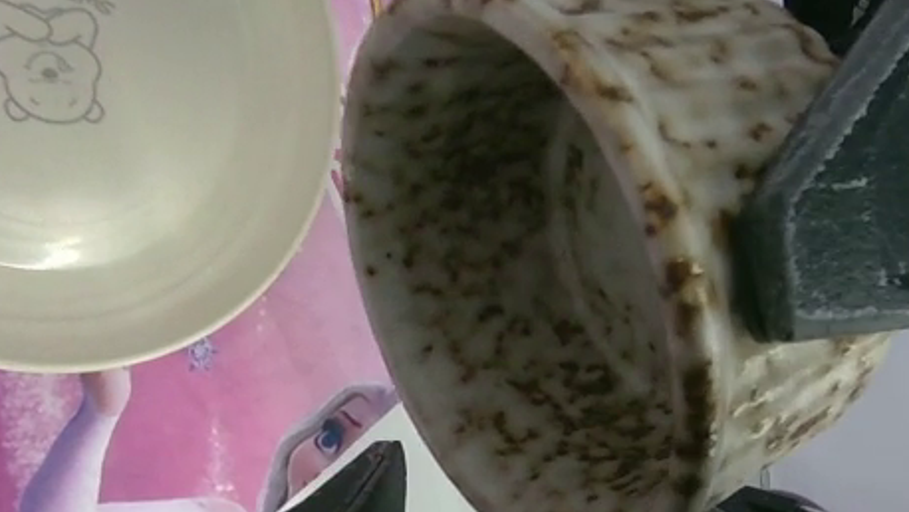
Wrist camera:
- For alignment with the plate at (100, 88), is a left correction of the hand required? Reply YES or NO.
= YES
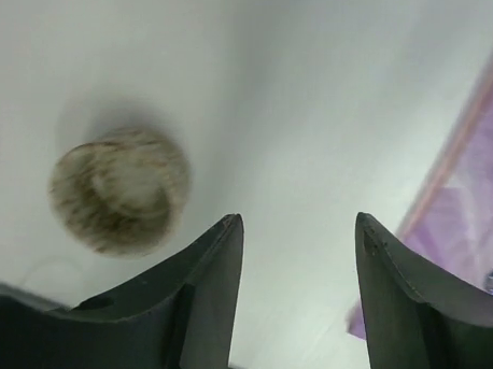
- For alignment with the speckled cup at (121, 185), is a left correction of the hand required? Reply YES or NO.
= YES
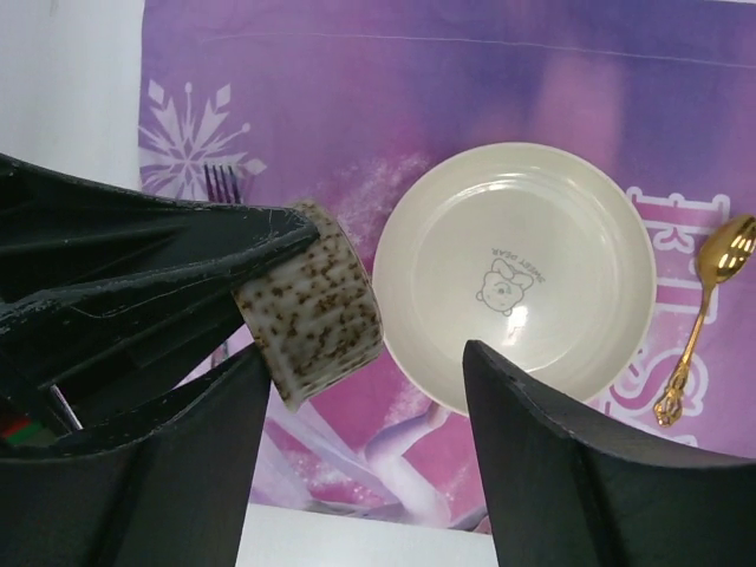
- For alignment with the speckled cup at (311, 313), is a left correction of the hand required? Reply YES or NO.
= YES
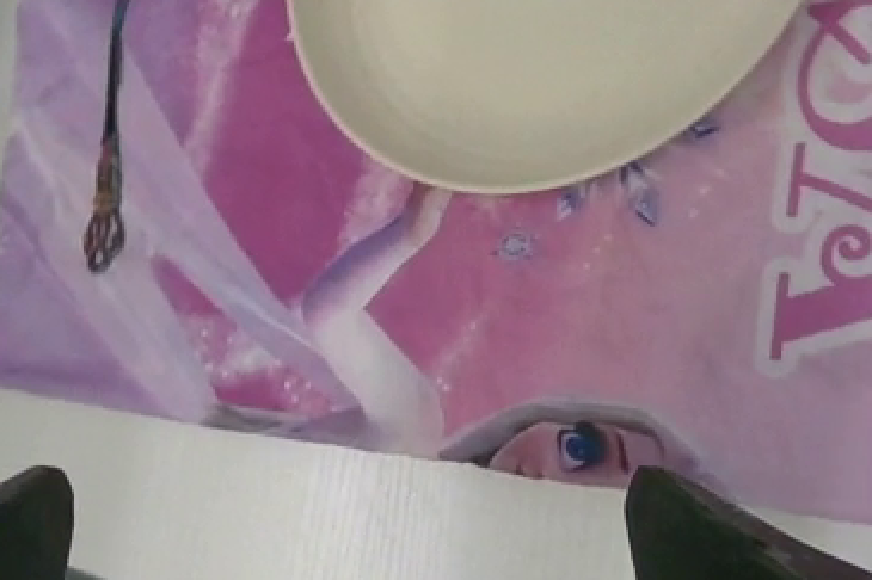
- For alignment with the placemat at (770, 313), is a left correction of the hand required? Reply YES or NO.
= NO
